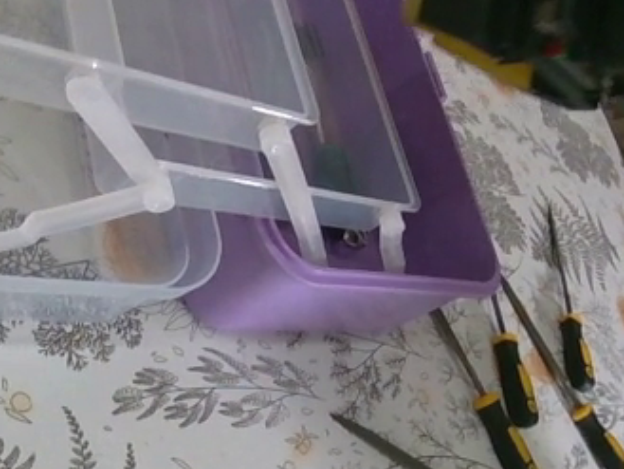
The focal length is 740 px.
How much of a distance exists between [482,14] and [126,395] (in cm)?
20.4

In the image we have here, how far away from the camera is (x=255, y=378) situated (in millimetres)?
329

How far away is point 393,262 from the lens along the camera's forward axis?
0.308 m

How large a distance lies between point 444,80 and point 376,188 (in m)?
0.332

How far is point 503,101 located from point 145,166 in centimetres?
50.3

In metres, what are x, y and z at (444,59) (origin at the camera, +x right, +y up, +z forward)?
(0.107, 0.139, 0.614)

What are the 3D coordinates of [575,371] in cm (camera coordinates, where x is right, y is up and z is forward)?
(18.4, -9.5, 50.7)

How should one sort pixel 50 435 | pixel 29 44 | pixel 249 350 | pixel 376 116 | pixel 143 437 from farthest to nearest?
pixel 249 350
pixel 376 116
pixel 143 437
pixel 50 435
pixel 29 44

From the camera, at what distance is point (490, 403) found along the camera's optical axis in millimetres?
422

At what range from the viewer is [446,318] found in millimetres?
449

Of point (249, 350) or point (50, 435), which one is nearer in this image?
point (50, 435)

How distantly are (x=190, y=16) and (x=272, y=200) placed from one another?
6.8cm

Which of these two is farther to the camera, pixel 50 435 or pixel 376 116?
pixel 376 116

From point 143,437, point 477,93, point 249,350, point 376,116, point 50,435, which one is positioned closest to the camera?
point 50,435

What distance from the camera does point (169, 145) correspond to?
8.93 inches

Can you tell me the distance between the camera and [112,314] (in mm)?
280

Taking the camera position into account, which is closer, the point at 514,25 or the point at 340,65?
the point at 514,25

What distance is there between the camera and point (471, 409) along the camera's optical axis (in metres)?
0.424

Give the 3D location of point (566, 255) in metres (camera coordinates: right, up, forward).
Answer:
(0.206, -0.017, 0.600)

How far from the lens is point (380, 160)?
0.975 feet

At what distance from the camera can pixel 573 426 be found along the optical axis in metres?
0.488

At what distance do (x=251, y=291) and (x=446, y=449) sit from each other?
0.172 meters

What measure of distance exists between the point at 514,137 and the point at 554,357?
0.684 ft
